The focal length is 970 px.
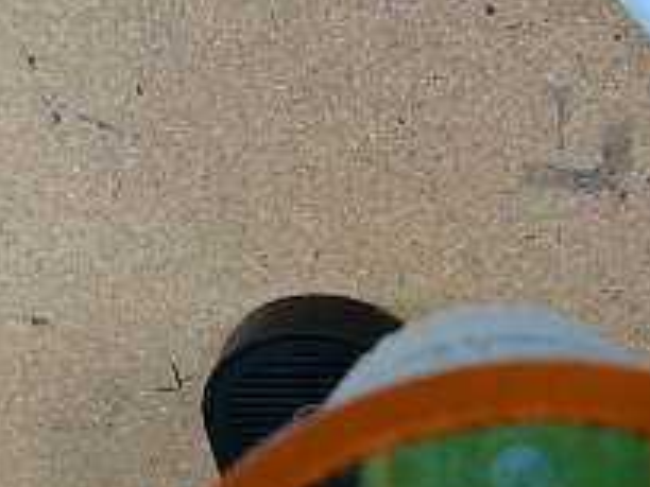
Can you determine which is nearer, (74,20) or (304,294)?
(74,20)

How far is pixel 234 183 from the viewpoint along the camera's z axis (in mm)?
442

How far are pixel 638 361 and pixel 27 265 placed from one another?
0.299 metres

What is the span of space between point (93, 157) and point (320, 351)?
0.133 m

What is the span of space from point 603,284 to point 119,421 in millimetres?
273

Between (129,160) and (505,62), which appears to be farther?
(129,160)

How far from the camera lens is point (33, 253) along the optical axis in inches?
19.21

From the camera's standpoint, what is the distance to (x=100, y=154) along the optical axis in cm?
44.9

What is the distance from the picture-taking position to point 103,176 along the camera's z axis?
455 mm

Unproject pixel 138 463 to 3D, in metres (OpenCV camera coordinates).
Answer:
(-0.105, 0.124, 0.556)

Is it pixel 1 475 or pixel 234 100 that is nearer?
pixel 234 100

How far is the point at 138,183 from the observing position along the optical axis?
0.453 meters

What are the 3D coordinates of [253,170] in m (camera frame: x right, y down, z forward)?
(-0.031, -0.032, 0.436)

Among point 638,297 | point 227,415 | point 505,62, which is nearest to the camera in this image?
point 505,62

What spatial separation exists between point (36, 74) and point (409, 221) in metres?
0.170

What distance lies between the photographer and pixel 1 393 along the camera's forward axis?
21.51 inches

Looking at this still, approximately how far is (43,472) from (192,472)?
9.1 cm

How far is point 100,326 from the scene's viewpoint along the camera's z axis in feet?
1.657

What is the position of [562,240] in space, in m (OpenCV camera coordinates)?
(0.104, -0.002, 0.422)

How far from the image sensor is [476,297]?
448 mm

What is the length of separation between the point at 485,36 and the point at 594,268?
117 millimetres

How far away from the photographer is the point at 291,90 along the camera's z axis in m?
0.412

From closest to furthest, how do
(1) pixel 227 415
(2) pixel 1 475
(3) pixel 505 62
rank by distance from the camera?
(3) pixel 505 62 < (1) pixel 227 415 < (2) pixel 1 475
